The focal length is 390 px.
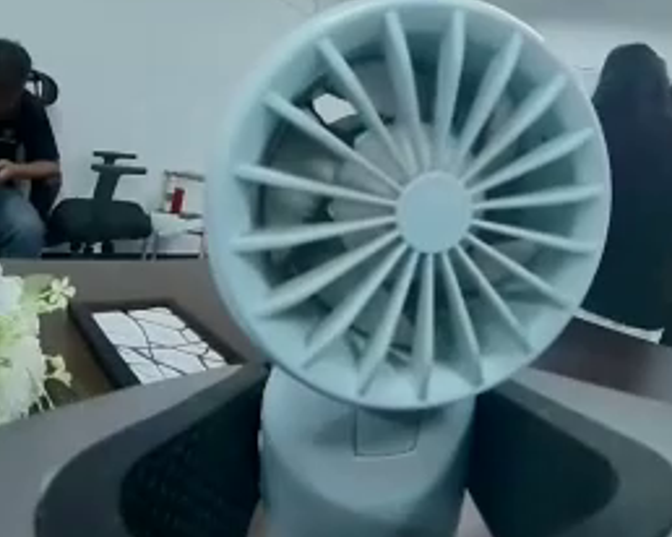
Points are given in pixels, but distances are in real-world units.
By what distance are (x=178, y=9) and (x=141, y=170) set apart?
1227 millimetres

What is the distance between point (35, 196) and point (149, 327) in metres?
1.726

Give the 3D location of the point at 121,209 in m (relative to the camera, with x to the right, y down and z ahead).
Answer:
(-1.105, -0.264, 1.885)

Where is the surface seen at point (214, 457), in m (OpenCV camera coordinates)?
(-0.023, 0.037, 0.075)

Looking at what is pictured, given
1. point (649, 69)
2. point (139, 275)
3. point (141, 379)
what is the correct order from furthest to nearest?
point (649, 69), point (139, 275), point (141, 379)

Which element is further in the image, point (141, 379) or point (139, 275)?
point (139, 275)

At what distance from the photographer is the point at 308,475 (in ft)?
0.241

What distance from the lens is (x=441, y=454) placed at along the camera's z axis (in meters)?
0.073

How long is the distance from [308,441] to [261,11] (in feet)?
10.231

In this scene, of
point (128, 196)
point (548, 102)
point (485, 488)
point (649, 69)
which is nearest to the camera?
point (548, 102)

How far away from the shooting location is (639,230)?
2.896 feet

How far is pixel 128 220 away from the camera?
1845mm

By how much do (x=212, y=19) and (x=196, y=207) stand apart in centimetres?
127.0

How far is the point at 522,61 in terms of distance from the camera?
0.053m

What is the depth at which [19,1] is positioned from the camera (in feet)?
4.501

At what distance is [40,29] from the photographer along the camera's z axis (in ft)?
4.972

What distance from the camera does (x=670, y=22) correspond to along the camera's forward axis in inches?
90.85

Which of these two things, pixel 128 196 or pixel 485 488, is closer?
pixel 485 488

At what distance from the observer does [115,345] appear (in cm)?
31.4

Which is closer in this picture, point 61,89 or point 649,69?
point 649,69

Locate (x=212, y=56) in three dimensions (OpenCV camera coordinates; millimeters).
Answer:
(-864, -1401, 2344)

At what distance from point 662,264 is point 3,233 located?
2.010m

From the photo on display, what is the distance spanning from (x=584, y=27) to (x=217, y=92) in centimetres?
330.2
